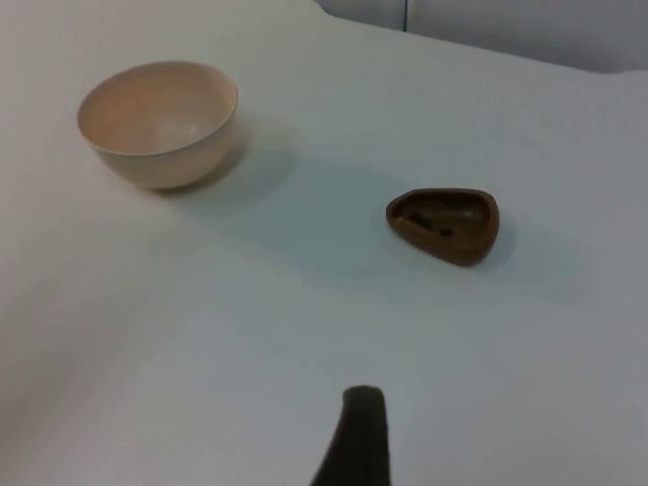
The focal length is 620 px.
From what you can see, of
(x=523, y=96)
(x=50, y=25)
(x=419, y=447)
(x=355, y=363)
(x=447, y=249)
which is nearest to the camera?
(x=419, y=447)

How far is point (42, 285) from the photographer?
1.687 ft

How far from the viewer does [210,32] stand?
2.567 feet

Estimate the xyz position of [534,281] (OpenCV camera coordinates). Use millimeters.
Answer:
(168, 17, 493)

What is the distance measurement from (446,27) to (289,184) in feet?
1.08

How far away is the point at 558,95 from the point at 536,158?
112 mm

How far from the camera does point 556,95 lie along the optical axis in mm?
661

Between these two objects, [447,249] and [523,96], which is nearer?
[447,249]

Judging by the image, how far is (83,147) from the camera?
63.6 cm

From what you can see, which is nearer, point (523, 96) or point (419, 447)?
point (419, 447)

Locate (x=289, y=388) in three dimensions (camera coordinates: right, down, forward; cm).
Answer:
(-2.4, 9.1, 43.8)

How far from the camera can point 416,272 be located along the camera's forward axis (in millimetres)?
505

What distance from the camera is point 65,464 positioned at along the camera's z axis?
409 millimetres

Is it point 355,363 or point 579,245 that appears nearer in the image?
point 355,363

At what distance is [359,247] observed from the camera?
526 mm

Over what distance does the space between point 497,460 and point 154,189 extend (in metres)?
0.38

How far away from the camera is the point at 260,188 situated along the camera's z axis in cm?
58.2

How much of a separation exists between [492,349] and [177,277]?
25.7 cm

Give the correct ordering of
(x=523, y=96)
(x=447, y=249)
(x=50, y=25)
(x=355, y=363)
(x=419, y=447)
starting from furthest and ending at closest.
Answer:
1. (x=50, y=25)
2. (x=523, y=96)
3. (x=447, y=249)
4. (x=355, y=363)
5. (x=419, y=447)

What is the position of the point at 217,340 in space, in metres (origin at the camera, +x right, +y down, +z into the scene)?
(-0.080, 0.061, 0.469)

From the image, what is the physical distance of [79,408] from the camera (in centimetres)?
43.6

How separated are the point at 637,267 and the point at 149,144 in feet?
1.50

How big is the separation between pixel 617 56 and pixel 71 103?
0.61 meters
